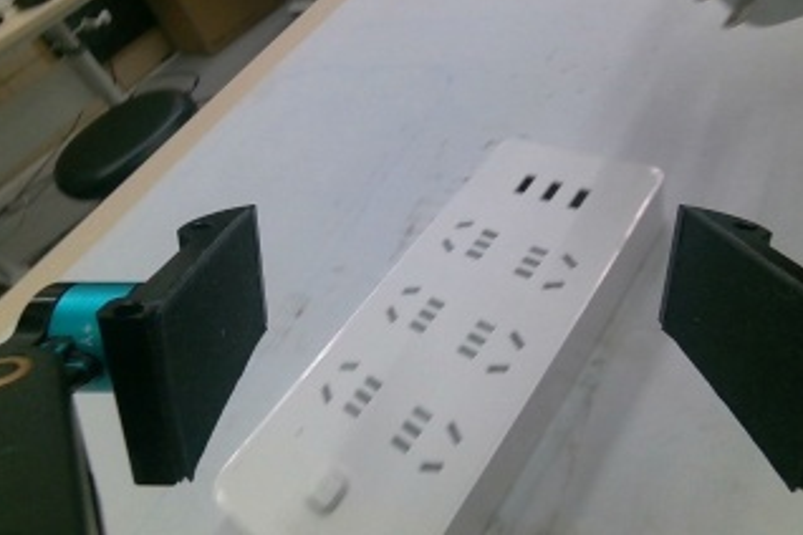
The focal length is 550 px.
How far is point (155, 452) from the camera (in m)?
0.073
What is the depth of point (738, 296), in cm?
8.5
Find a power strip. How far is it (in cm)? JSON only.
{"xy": [390, 447], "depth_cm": 19.4}
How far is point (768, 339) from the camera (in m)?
0.078
